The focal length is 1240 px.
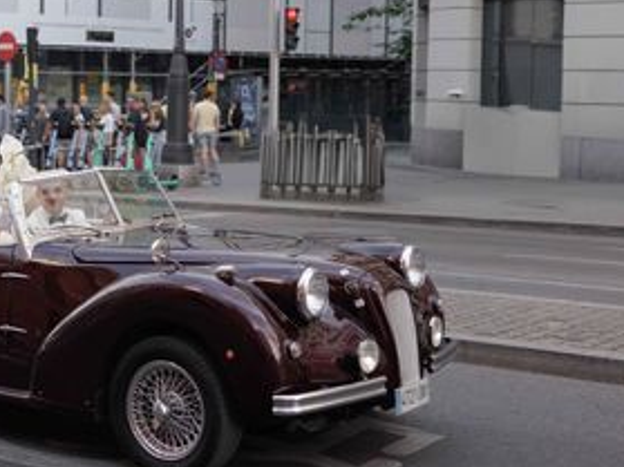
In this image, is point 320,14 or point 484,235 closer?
point 484,235

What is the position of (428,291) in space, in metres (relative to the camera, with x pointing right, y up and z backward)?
(0.55, -0.28, -6.14)

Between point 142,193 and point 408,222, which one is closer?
point 142,193

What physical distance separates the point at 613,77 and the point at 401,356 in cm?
1855

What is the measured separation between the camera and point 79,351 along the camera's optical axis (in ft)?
18.2

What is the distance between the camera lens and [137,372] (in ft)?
17.8

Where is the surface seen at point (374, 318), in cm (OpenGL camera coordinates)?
(27, -37, -555)

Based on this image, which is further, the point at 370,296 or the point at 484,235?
the point at 484,235

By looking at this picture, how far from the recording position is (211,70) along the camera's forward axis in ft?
135

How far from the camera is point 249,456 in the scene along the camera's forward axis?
585 centimetres

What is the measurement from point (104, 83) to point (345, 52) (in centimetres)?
1150

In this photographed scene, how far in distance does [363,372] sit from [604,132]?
61.8 feet

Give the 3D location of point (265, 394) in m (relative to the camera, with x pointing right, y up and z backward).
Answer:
(-0.20, -0.65, -5.10)

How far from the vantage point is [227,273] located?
535cm

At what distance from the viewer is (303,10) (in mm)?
47577

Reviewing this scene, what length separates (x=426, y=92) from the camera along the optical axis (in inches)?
1061

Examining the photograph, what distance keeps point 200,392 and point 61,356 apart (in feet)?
2.48

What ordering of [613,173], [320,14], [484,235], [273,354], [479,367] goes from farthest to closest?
1. [320,14]
2. [613,173]
3. [484,235]
4. [479,367]
5. [273,354]

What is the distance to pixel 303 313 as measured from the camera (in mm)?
5232

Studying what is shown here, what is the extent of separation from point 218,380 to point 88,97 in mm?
37984

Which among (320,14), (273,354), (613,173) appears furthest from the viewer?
(320,14)

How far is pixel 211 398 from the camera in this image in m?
5.23

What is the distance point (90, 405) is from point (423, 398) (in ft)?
4.96
